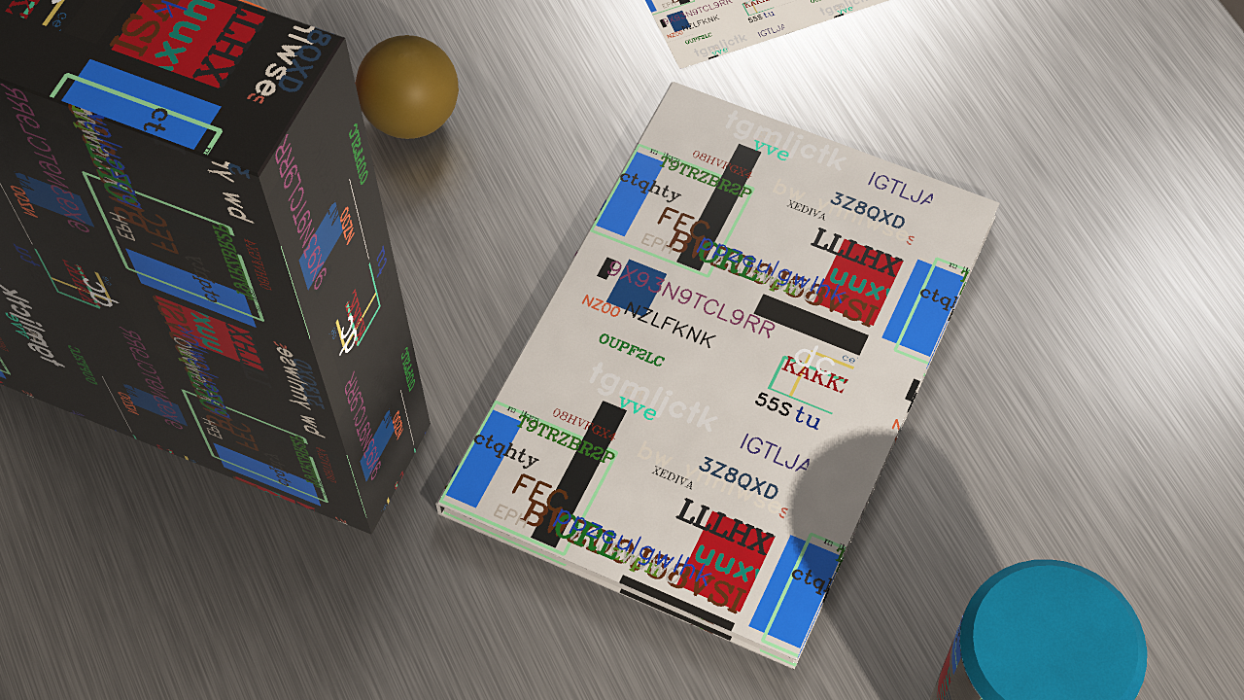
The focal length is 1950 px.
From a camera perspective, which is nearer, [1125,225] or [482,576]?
[482,576]

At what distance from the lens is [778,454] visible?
846 millimetres

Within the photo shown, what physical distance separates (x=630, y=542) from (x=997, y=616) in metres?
0.19

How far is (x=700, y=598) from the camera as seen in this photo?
815mm

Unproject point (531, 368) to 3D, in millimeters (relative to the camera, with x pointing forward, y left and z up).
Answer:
(868, 40, -8)

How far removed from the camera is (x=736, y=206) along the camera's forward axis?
0.91m

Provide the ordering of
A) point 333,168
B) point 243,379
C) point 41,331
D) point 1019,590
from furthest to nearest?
point 41,331
point 243,379
point 1019,590
point 333,168

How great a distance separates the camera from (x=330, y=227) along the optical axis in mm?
670

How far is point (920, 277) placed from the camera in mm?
888

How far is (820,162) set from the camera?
91.8 centimetres

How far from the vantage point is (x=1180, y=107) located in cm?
94.6

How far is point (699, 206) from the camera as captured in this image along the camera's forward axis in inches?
35.73

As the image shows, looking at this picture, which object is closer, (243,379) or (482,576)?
(243,379)

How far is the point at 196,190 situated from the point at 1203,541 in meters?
0.46

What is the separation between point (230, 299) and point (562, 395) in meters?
0.21

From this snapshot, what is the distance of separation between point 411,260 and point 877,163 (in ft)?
0.73

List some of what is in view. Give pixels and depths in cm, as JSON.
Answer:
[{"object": "book", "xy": [723, 371], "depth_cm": 86.6}]

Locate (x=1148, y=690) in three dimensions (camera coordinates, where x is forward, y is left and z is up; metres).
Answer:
(0.807, -0.218, -0.141)
